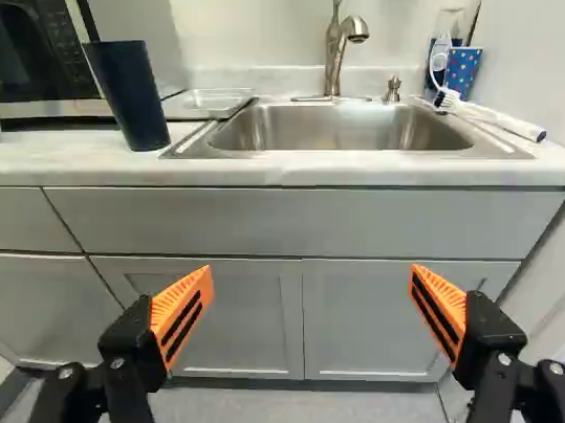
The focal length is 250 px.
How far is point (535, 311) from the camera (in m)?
0.505
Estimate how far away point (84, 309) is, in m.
0.621
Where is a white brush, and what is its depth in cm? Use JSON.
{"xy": [498, 121], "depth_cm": 55.4}
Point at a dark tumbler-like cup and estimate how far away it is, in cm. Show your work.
Location: (132, 96)
Endpoints: (107, 100), (156, 86)
Size in pixels = sqrt((156 - 107)^2 + (100 - 86)^2) = 51 px
Actual size ≈ 7.9 cm
Depth = focal length * actual size / size in pixels = 250 * 7.9 / 51 = 38.7 cm
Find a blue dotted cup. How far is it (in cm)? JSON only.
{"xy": [463, 71], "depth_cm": 69.1}
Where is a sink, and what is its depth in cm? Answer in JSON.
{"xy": [341, 136], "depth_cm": 81.6}
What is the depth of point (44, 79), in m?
0.502
